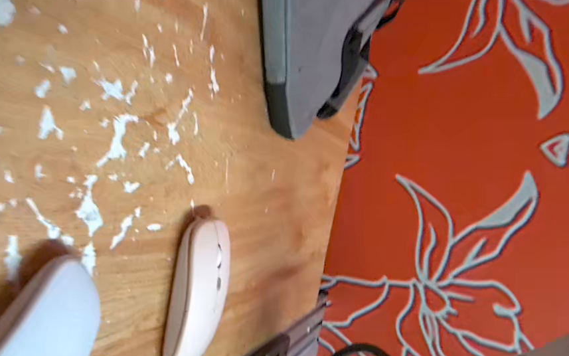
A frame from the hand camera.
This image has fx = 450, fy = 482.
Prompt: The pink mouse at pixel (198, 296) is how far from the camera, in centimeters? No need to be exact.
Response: 31 cm

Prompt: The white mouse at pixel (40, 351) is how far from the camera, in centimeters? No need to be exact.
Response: 18 cm

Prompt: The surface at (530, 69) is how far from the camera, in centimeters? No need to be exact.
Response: 75 cm

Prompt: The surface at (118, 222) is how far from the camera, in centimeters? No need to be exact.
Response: 24 cm

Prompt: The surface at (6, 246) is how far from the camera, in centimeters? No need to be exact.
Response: 17 cm

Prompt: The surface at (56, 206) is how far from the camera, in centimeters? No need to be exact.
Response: 19 cm

